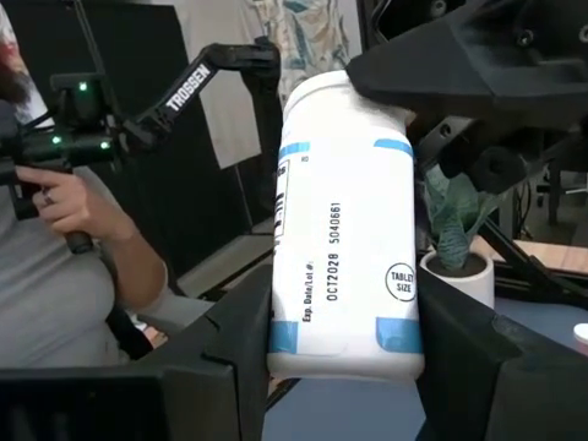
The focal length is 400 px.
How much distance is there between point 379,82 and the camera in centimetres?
10.6

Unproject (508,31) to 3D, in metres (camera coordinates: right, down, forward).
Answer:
(0.071, -0.062, 0.126)

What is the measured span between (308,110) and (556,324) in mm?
528

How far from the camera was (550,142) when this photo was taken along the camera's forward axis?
15.5 cm

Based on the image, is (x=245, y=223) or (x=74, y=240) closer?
(x=74, y=240)

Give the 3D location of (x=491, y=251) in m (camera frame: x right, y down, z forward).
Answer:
(0.316, 0.050, 0.622)

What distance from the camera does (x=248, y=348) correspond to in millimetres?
67

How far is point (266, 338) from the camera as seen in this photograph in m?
0.085

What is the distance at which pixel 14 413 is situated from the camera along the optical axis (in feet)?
0.113

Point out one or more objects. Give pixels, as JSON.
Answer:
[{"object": "grey shirt", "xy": [30, 270]}]

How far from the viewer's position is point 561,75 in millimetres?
115

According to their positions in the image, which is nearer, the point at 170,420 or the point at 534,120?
the point at 170,420

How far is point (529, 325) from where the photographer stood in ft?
1.631

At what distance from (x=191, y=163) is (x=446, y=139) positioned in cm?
285.9

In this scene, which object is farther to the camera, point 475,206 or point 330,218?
point 475,206

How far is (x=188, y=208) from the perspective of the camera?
2900 millimetres

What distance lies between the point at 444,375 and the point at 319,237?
39 millimetres

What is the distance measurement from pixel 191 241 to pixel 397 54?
295.1cm
